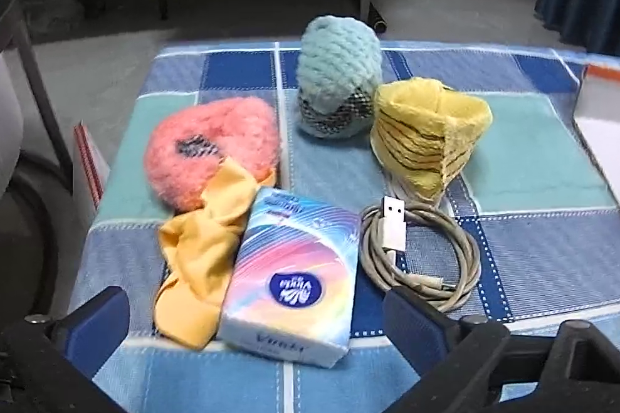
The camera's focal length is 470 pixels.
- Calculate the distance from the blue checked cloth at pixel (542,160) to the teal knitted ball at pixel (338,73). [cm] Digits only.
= 16.3
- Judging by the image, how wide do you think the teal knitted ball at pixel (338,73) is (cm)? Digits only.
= 5.4
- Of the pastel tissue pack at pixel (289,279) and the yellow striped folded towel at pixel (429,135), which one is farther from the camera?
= yellow striped folded towel
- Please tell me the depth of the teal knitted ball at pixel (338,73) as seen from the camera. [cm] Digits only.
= 26.9
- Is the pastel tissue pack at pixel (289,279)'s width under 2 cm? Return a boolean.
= False
